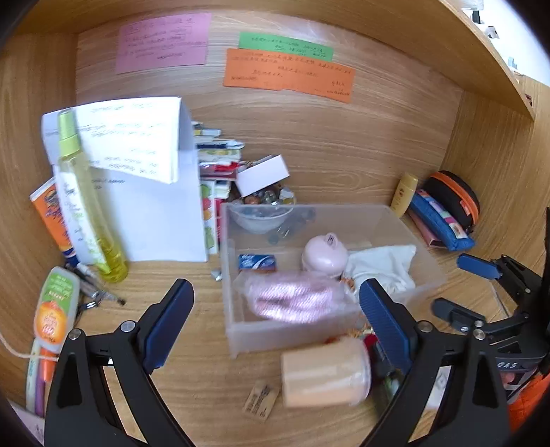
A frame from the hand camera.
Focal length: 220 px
Seen from the camera, point (117, 267) lies at a depth of 0.223m.
The depth at point (326, 117) is 0.326m.
The depth of point (136, 109) is 0.124m.
The segment joining point (342, 327) and point (117, 267) has a length of 0.277m.
Taking depth into account, point (326, 117) and point (136, 109) are 0.292m apart.
Along the camera's viewing axis, point (387, 73) is 0.282m out.
